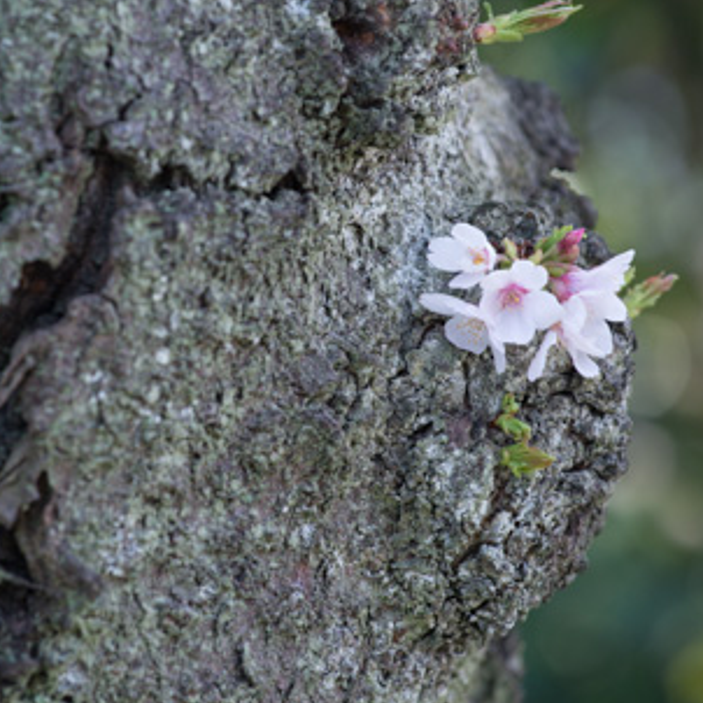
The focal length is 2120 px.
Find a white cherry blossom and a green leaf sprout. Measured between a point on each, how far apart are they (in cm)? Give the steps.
White cherry blossom: at (576, 338), depth: about 75.2 cm
Green leaf sprout: at (524, 22), depth: about 77.3 cm
Gap across the image: about 11.6 cm
Depth gap = 77.3 - 75.2 = 2.1 cm
Total distance = sqrt(gap across the image^2 + depth gap^2) = sqrt(11.6^2 + 2.1^2) = 11.8 cm
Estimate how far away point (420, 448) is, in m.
0.743
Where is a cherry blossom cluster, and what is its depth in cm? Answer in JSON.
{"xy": [536, 296], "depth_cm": 73.5}
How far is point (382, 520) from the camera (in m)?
0.747
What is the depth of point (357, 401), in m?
0.734
